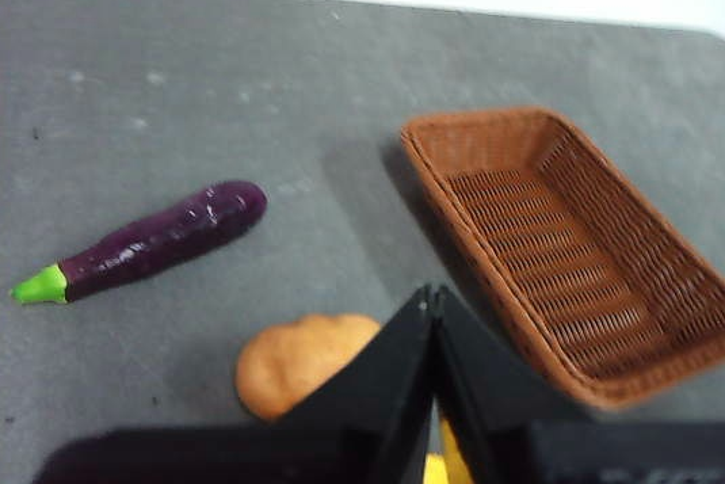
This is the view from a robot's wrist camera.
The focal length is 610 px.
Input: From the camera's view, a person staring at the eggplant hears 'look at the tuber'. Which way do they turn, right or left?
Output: right
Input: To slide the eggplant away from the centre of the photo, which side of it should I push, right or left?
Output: right
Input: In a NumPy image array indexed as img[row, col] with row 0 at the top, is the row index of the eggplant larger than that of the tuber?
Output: no
